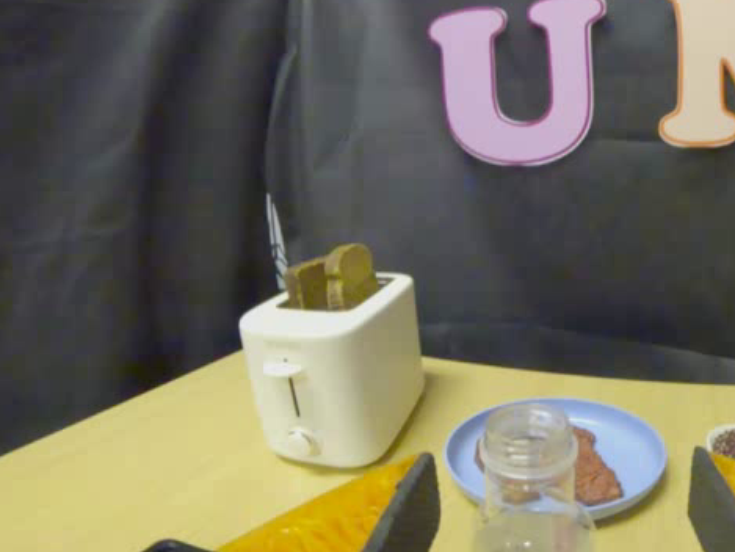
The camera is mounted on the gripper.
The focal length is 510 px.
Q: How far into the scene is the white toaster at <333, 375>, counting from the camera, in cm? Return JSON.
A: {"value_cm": 45.7}
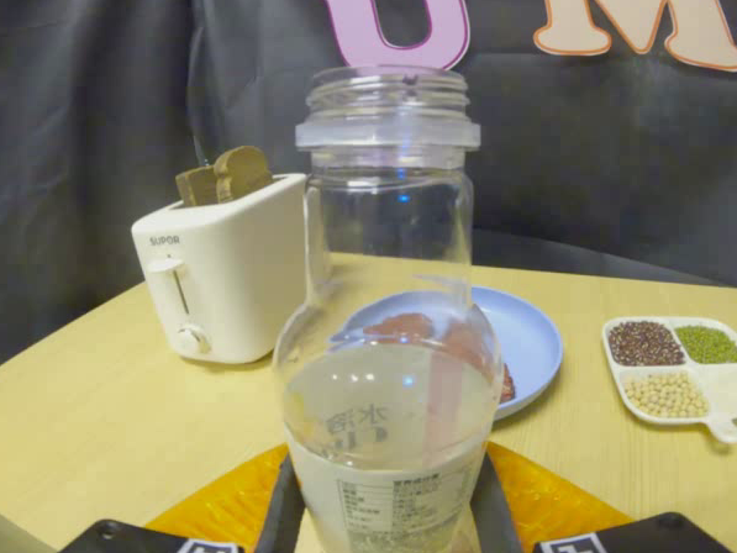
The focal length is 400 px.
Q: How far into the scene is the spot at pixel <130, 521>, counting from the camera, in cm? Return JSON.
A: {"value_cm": 20.5}
